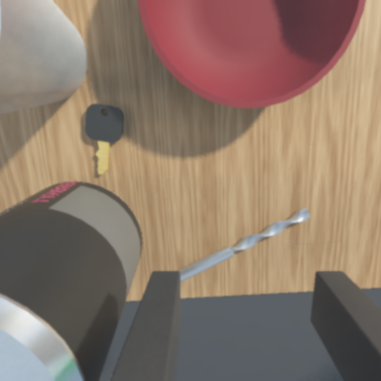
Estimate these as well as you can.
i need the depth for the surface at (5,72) 3.2 inches
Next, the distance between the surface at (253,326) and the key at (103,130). 6.4 inches
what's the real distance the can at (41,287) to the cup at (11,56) 2.5 inches
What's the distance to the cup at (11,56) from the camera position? 3.2 inches
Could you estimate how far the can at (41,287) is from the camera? 3.3 inches
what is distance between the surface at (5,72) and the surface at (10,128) 3.9 inches
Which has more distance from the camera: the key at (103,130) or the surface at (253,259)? the surface at (253,259)
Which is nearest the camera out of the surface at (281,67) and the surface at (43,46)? the surface at (43,46)
